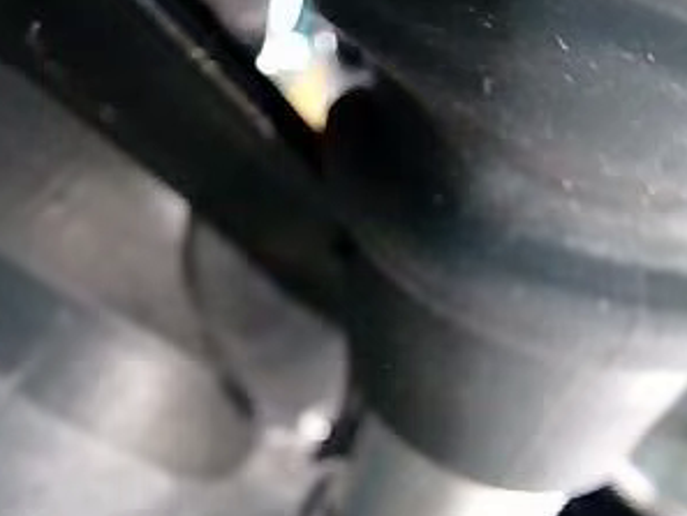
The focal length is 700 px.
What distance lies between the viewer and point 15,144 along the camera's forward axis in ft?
0.343

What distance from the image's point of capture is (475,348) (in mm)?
72

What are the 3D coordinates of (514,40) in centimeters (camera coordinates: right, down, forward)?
(1.4, -1.8, 6.4)

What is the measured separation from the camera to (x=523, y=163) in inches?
2.65

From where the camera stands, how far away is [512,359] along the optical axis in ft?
0.235

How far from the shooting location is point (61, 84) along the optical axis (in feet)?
0.314

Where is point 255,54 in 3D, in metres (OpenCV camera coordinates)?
(-0.010, -0.023, 0.082)

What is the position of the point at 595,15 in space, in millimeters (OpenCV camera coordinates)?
(20, -19, 61)

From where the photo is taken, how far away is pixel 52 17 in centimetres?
8.3

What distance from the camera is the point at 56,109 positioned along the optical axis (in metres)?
0.104

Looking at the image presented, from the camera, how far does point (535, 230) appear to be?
0.069 meters

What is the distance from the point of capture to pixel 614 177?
0.215 ft
